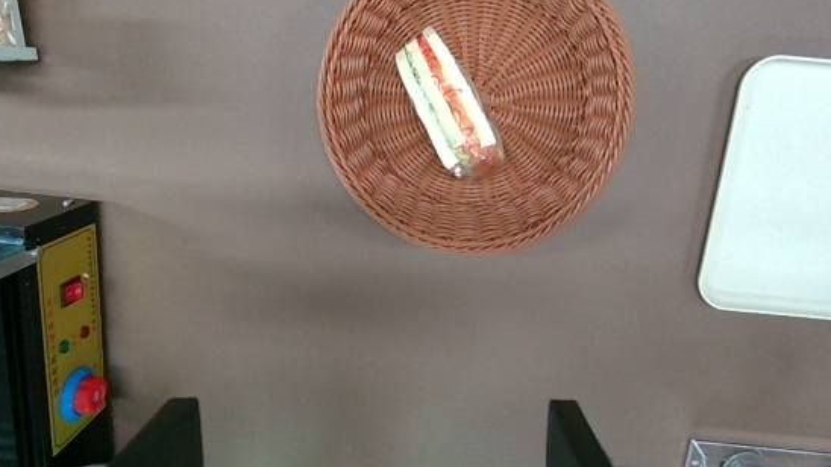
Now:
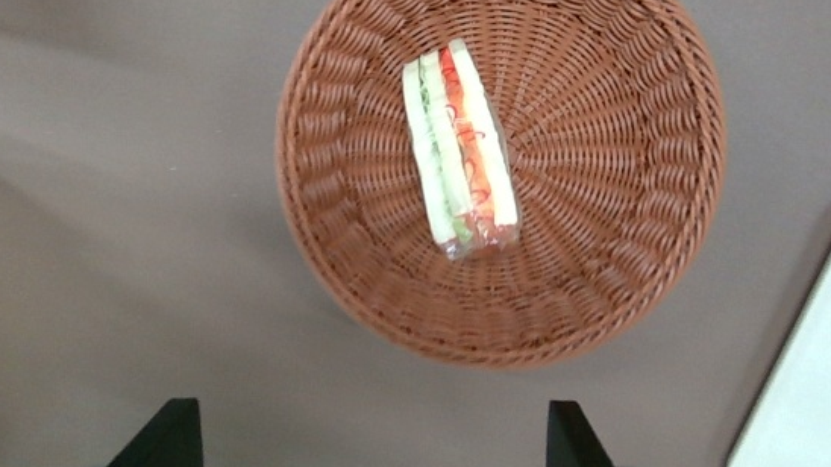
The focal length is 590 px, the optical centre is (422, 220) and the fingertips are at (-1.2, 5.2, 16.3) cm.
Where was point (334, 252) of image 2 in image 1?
[380, 197]
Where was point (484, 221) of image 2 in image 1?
[474, 147]
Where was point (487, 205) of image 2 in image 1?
[473, 136]
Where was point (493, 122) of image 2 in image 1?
[465, 79]
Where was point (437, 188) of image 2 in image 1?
[439, 133]
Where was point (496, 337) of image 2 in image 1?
[507, 228]
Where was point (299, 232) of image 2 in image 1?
[353, 189]
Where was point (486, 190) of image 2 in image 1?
[470, 126]
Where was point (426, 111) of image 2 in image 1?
[419, 83]
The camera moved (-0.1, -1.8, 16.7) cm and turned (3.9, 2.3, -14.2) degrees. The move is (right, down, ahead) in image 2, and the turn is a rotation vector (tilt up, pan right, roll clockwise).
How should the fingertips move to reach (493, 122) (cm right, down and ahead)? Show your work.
Match in image 1: (465, 79)
Lens distortion: small
Corrected for the turn = (465, 79) rotated by (-3.9, -2.3, 14.2) degrees = (469, 132)
Parallax in x = 469 - 493 = -24 px
Pixels from centre = 469 - 422 = 47 px
Depth = (focal length * move right - pixels from centre * move ahead) / parallax = (590 * (-0.1) - 47 * 16.7) / (-24) = (-59 - 784.9) / (-24) = -843.9 / (-24) = 35.2 cm
Right of the camera = (x - centre x) * depth / focal length = (493 - 422) * 35.2 / 590 = 4.2 cm
Down from the camera = (y - centre y) * depth / focal length = (122 - 220) * 35.2 / 590 = -5.8 cm
Offset = (right, down, depth) - fingertips = (4.2, -5.8, 35.2) - (-1.2, 5.2, 16.3) = (5.4, -11.0, 18.9) cm
Would the fingertips close on that exact spot? no
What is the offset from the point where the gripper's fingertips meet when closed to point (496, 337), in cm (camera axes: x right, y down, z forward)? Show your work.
Match in image 1: (507, 228)
Lens distortion: small
Corrected for the turn = (507, 228) rotated by (-3.9, -2.3, 14.2) degrees = (474, 285)
Parallax in y = 285 - 337 = -52 px
Pixels from centre = 285 - 220 = 65 px
Depth = (focal length * move down - pixels from centre * move ahead) / parallax = (590 * (-1.8) - 65 * 16.7) / (-52) = (-1062 - 1085.5) / (-52) = -2147.5 / (-52) = 41.3 cm
Right of the camera = (x - centre x) * depth / focal length = (496 - 422) * 41.3 / 590 = 5.2 cm
Down from the camera = (y - centre y) * depth / focal length = (337 - 220) * 41.3 / 590 = 8.2 cm
Offset = (right, down, depth) - fingertips = (5.2, 8.2, 41.3) - (-1.2, 5.2, 16.3) = (6.4, 3.0, 25.0) cm
Would the fingertips close on that exact spot? no
